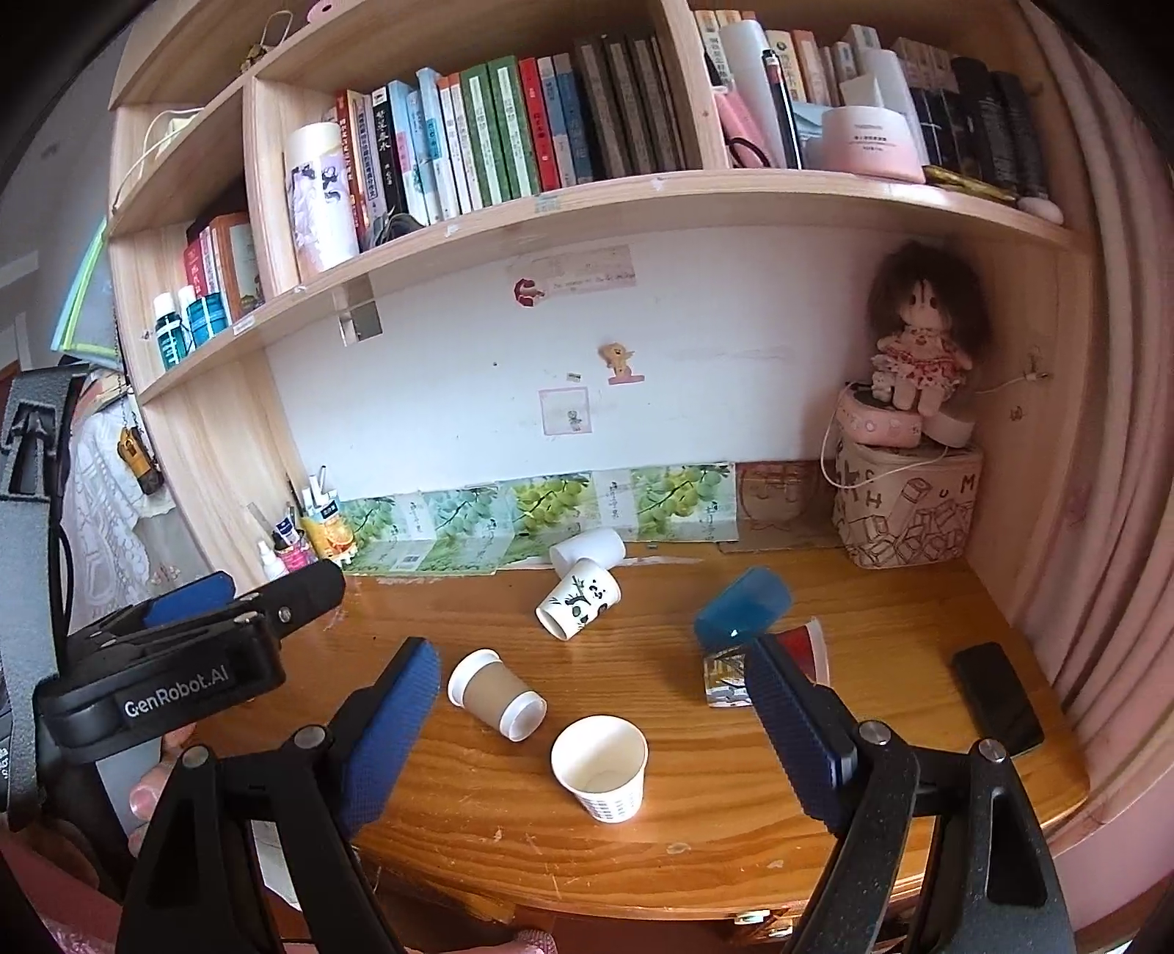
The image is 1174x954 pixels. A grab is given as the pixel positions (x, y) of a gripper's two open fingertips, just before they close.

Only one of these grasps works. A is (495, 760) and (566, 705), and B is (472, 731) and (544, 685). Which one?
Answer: B

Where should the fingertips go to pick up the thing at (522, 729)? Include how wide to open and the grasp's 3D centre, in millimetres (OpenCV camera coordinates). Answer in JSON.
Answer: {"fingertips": [[468, 724], [524, 669]], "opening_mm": 86, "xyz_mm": [-97, 179, 425]}

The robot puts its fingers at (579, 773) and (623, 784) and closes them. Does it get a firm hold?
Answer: No

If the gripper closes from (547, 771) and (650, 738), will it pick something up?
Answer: Yes

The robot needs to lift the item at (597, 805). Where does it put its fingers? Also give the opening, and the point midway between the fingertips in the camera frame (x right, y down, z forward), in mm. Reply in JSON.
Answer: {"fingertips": [[553, 790], [659, 757]], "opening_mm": 90, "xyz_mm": [10, 206, 322]}

